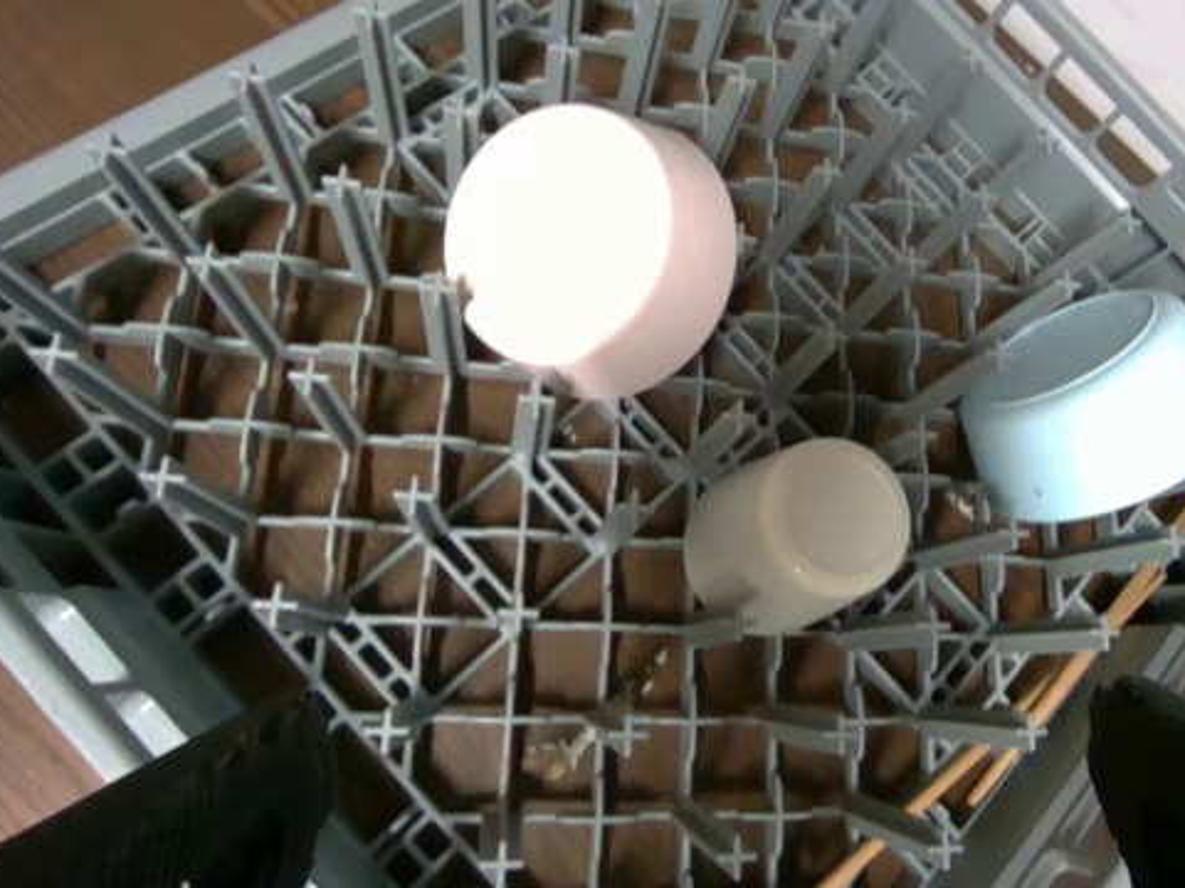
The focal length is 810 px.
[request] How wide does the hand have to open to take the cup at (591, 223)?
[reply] about 4.4 in
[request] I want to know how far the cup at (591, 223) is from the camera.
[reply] about 11.4 in
